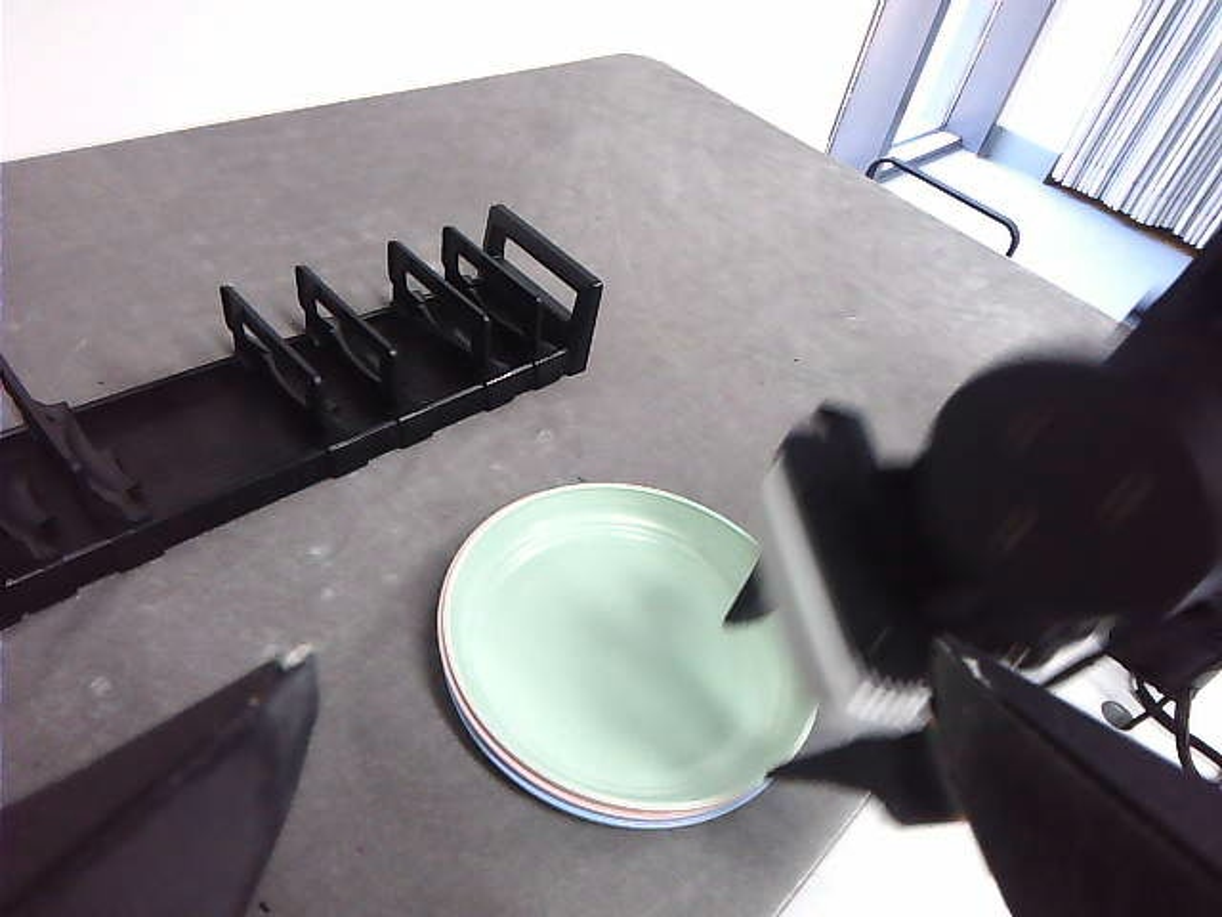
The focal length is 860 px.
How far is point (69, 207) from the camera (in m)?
0.673
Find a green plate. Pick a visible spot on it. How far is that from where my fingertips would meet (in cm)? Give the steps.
Where the fingertips would meet: at (632, 668), depth ≈ 12.3 cm
Green plate: at (592, 654), depth ≈ 48.3 cm
Ahead = object depth − fingertip depth = 48.3 − 12.3 = 36.0 cm
Right of the fingertips ≈ -1.9 cm
Down from the fingertips ≈ 7.9 cm
Total distance = √(ahead² + right² + down²) = √(36.0² + (-1.9)² + 7.9²) = 36.9 cm
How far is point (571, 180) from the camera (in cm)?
88.0
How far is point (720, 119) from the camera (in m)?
1.075
